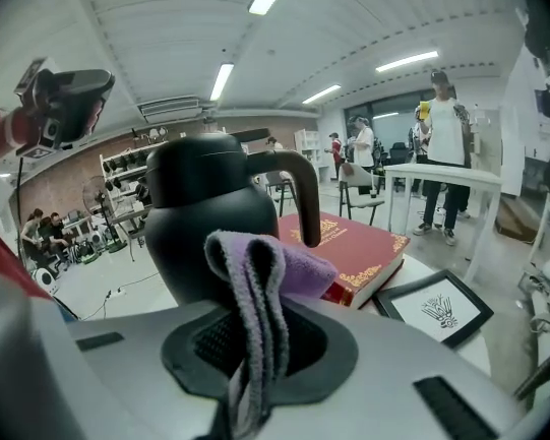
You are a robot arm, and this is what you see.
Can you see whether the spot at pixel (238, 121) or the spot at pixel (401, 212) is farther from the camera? the spot at pixel (238, 121)
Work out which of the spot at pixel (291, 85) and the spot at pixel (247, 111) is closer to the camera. the spot at pixel (291, 85)
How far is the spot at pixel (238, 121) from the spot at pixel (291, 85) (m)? about 1.8 meters
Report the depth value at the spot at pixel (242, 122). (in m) about 4.1 meters
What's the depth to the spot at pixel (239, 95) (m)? about 3.3 meters
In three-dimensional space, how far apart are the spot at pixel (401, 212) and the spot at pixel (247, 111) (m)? about 4.4 meters
